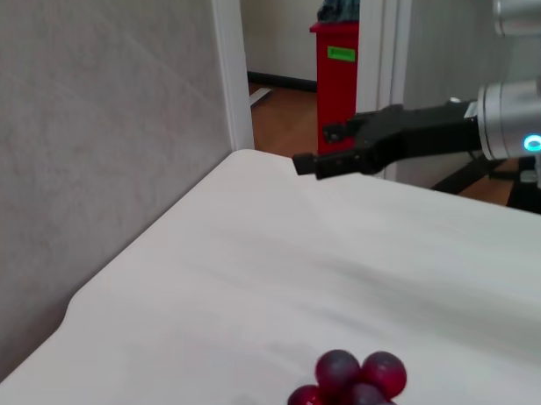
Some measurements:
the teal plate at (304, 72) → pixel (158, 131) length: Not visible
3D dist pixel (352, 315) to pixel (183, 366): 19.1 cm
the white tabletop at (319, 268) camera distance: 65.5 cm
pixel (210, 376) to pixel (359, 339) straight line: 16.0 cm
